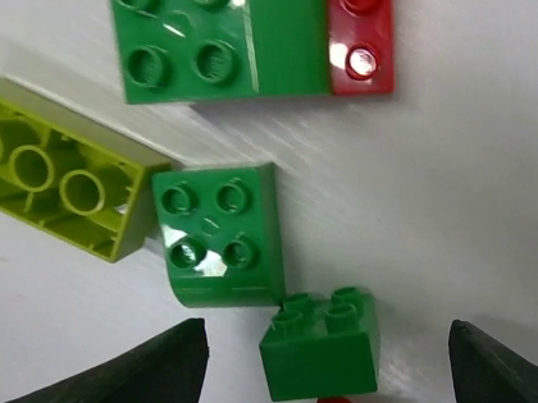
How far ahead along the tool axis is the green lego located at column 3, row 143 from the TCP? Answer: Approx. 1.4 inches
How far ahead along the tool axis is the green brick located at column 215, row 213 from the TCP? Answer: Approx. 0.9 inches
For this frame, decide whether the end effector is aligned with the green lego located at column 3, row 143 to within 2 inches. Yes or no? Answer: No
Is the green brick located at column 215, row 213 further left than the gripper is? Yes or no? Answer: Yes
